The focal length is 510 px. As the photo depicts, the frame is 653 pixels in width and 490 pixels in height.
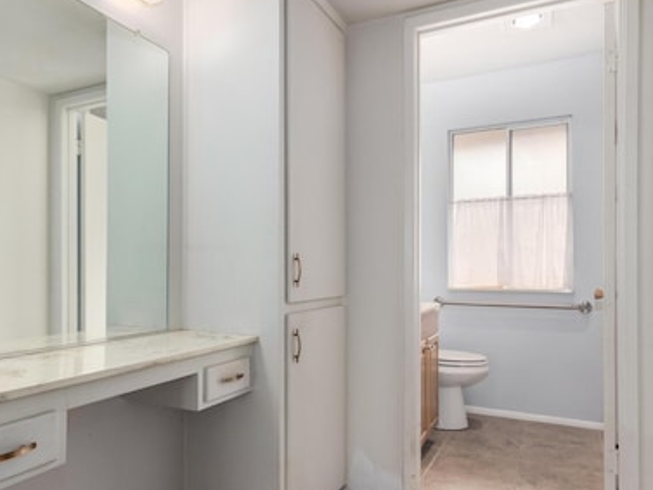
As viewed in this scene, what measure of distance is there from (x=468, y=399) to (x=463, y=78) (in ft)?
7.66

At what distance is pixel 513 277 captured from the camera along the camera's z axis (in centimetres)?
371

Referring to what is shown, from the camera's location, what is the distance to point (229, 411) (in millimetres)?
1851

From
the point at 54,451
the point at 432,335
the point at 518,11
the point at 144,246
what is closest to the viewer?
the point at 54,451

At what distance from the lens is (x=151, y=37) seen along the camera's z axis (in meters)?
1.88

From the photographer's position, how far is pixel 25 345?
139 centimetres

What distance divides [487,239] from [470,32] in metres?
1.45

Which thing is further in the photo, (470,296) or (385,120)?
(470,296)

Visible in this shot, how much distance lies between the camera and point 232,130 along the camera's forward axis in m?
1.89

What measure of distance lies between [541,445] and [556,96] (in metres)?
2.27

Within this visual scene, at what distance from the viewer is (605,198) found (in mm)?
2135

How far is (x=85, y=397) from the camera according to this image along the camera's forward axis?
3.86 feet

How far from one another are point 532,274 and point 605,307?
1621mm

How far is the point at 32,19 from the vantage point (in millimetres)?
1479

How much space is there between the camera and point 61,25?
1.56 m

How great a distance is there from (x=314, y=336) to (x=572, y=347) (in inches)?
87.7

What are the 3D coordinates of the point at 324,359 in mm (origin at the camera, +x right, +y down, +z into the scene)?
(-14, 489, 2154)

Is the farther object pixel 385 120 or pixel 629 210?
pixel 385 120

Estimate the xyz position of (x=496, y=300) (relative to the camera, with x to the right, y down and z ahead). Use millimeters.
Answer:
(1194, 403, 3745)

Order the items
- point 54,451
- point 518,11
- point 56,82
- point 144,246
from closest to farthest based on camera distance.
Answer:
point 54,451 < point 56,82 < point 144,246 < point 518,11

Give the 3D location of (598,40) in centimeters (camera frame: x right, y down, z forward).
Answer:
(162, -123, 328)

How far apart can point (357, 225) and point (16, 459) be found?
67.0 inches

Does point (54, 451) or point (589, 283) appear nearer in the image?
point (54, 451)
